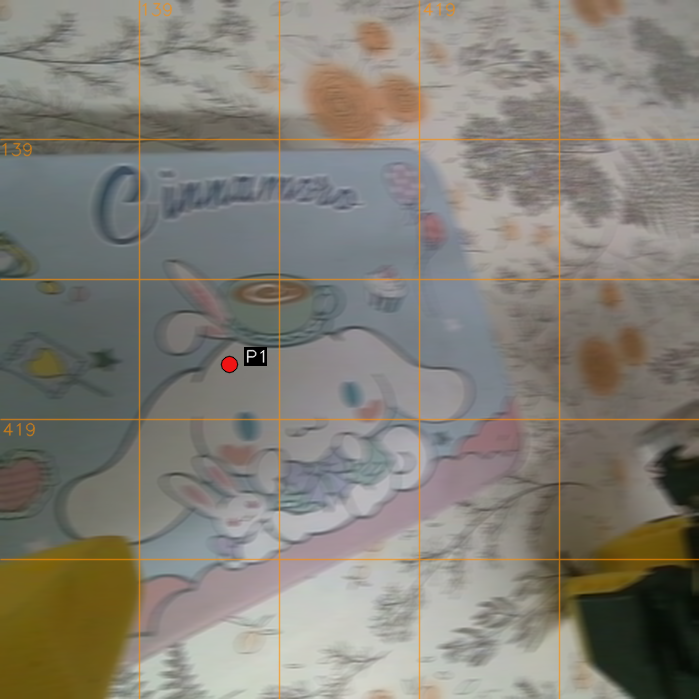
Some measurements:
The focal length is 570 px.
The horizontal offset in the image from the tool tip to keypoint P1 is 5.3 cm to the left.
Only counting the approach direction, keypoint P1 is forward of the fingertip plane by 7.3 cm.
